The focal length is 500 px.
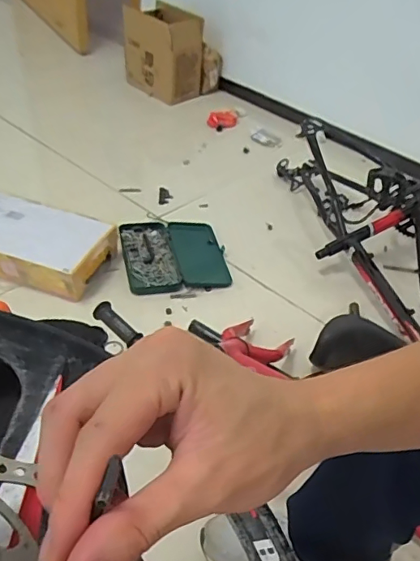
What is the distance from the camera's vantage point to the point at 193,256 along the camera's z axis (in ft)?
4.143

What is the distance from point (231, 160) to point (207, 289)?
2.125 ft

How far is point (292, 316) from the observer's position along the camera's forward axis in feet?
3.812

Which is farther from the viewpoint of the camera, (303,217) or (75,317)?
(303,217)

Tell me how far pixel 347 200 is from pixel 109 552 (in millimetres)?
1487

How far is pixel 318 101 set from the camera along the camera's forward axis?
189.2 centimetres

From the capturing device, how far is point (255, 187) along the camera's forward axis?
1557mm

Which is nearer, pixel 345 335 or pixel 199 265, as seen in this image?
pixel 345 335

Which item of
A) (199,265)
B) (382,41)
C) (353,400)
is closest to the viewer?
(353,400)

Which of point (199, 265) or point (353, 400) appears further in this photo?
point (199, 265)

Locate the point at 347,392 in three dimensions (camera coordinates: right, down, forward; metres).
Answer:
(0.064, 0.053, 0.227)

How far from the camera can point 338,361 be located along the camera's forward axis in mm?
971

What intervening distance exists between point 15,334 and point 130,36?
1.743 meters

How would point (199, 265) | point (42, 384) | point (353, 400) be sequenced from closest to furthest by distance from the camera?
1. point (353, 400)
2. point (42, 384)
3. point (199, 265)

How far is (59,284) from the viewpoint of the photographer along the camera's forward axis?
3.566 feet

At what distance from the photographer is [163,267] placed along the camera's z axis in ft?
3.990

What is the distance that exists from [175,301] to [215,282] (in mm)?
112

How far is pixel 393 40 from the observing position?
1.818m

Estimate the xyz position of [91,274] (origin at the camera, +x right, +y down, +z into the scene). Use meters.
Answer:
(-0.260, -0.007, 1.112)

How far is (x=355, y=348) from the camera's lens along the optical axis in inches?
38.86

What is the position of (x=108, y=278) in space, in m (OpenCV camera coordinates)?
(-0.234, 0.002, 1.163)

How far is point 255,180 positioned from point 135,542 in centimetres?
148.6

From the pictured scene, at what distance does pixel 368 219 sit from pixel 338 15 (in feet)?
2.518
